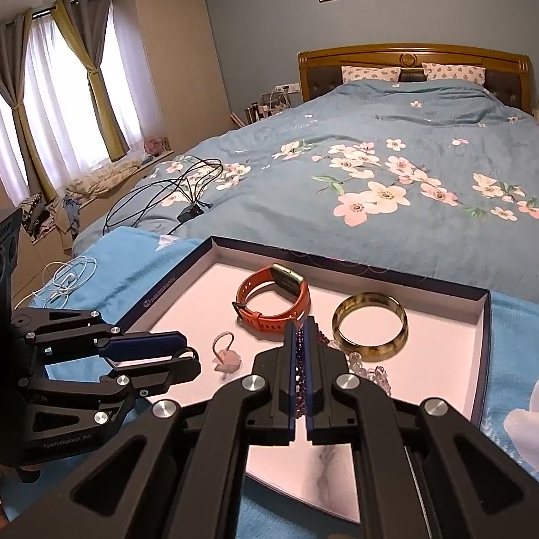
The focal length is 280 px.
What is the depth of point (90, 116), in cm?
177.1
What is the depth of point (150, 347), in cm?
16.0
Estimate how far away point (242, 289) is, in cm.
26.5
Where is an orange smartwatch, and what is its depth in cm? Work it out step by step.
Location: (283, 277)
Endpoints: (244, 321), (301, 275)
Span in pixels = √((301 - 244)² + (321 - 275)²) = 73 px
True span ≈ 6.4 cm
Depth = focal length · true span / span in pixels = 280 · 6.4 / 73 = 24.5 cm
